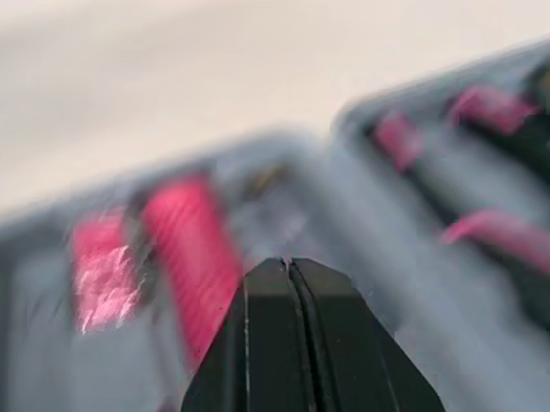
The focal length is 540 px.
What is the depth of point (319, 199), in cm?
16.4
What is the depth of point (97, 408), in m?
0.125
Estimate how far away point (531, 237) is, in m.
0.145
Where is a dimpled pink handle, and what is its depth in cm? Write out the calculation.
Location: (184, 223)
Edge pixels: (169, 278), (236, 255)
Span in the image = √((236 - 169)² + (278 - 255)²) = 71 px
Real span ≈ 2.2 cm
Depth = focal length × real span / span in the image = 540 × 2.2 / 71 = 16.7 cm
